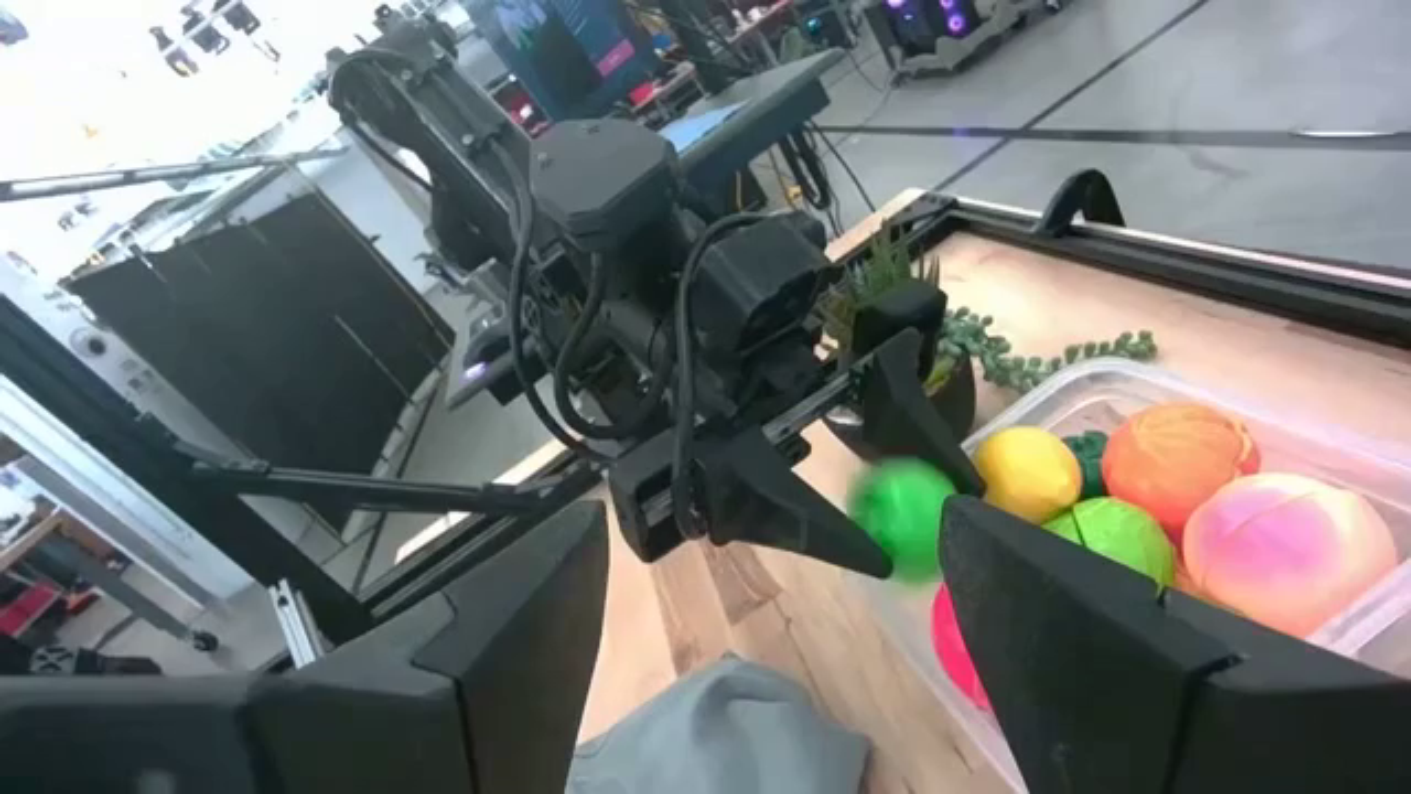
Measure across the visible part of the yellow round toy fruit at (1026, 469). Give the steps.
Actual size ≈ 4.2 cm
Endpoints: (1006, 428), (1050, 517)
Apparent size = √((1050 − 1006)² + (517 − 428)²) = 99 px
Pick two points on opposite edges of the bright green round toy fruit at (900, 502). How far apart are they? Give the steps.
Actual size ≈ 3.9 cm
Endpoints: (890, 557), (908, 460)
Apparent size = √((908 − 890)² + (557 − 460)²) = 99 px
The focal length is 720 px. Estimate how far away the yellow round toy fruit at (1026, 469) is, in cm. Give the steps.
Distance from the camera = focal length × actual size / apparent size = 720 × 4.2 / 99 = 30.5 cm
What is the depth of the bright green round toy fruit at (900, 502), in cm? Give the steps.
Distance from the camera = focal length × actual size / apparent size = 720 × 3.9 / 99 = 28.4 cm
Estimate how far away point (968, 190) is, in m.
2.970
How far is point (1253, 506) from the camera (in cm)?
23.5
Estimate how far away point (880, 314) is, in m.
0.332
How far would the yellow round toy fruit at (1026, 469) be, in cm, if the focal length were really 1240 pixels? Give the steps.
Distance from the camera = focal length × actual size / apparent size = 1240 × 4.2 / 99 = 52.6 cm
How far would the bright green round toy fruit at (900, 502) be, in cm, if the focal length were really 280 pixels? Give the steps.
Distance from the camera = focal length × actual size / apparent size = 280 × 3.9 / 99 = 11.0 cm
